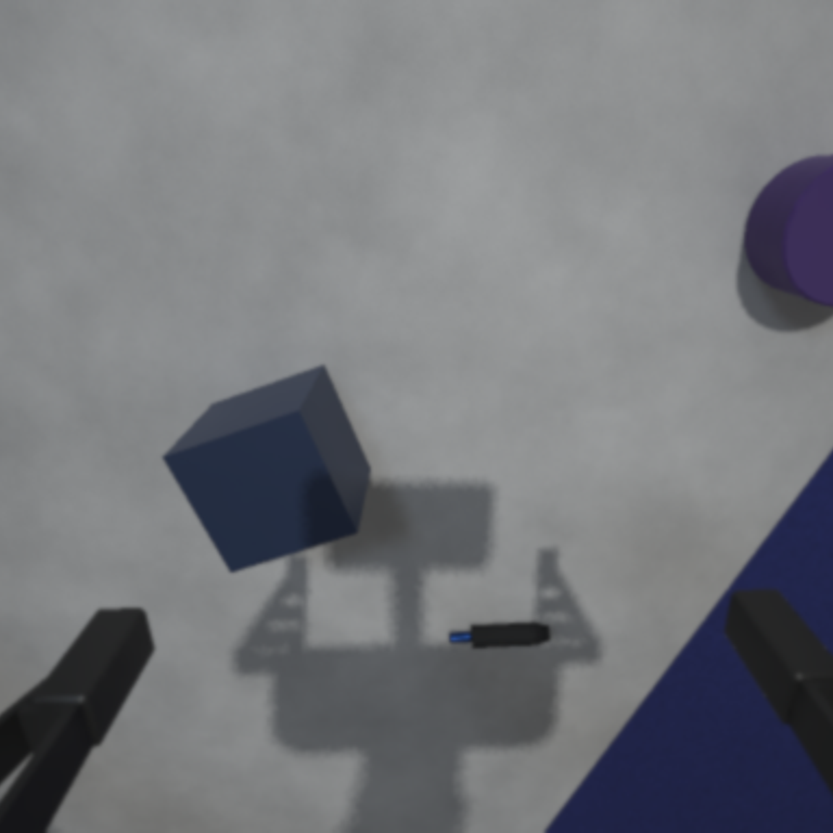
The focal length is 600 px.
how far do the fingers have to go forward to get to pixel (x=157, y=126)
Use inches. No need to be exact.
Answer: 6
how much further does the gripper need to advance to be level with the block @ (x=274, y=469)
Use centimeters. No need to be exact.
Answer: 11
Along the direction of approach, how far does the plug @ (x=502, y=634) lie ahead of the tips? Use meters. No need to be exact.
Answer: 0.15
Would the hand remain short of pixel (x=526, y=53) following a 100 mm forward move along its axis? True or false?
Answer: true
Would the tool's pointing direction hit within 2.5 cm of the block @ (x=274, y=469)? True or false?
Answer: false
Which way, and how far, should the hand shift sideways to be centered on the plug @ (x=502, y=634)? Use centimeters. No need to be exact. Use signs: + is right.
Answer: 3
